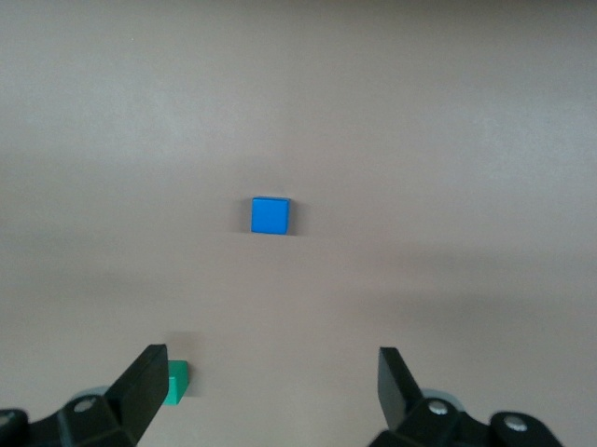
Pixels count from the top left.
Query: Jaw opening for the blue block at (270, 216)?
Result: 2.1 inches
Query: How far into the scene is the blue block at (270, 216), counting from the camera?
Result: 20.4 inches
